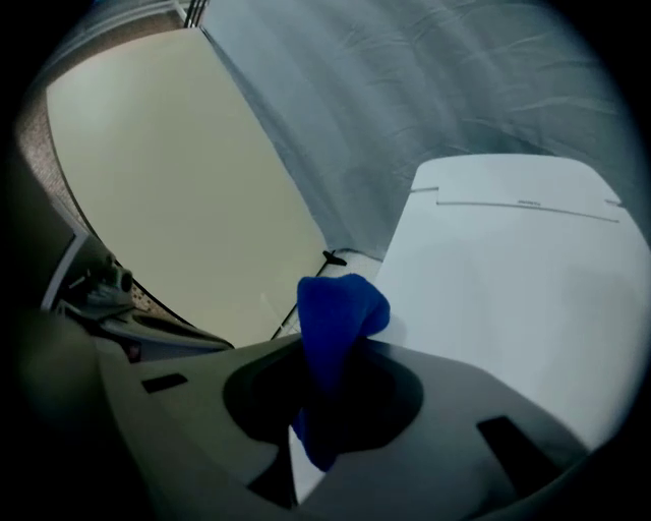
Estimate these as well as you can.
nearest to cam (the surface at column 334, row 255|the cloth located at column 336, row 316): The cloth located at column 336, row 316.
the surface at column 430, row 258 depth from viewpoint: 5.8 in.
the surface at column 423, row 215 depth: 7.5 in.
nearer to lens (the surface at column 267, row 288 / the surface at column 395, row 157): The surface at column 395, row 157.
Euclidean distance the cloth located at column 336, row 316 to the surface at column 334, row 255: 34.8 in.
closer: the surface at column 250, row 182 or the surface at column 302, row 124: The surface at column 302, row 124.
